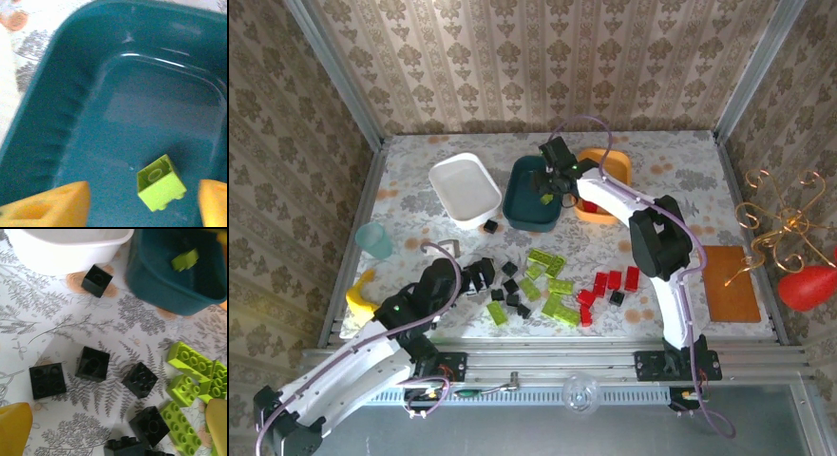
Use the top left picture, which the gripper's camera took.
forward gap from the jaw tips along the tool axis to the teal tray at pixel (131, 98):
11.1 cm
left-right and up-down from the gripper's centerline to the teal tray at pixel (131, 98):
left by 1.1 cm / up by 0.8 cm
